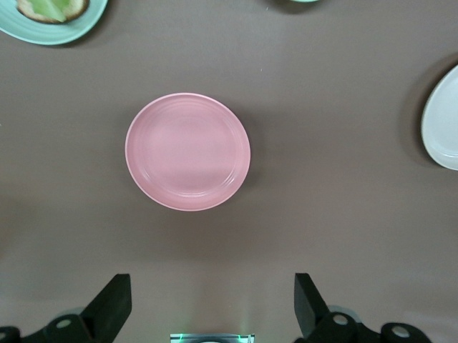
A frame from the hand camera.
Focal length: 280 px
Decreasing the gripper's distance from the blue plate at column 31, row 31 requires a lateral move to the left.
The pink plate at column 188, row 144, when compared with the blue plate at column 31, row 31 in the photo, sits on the right.
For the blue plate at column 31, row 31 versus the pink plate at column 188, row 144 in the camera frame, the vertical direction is up.
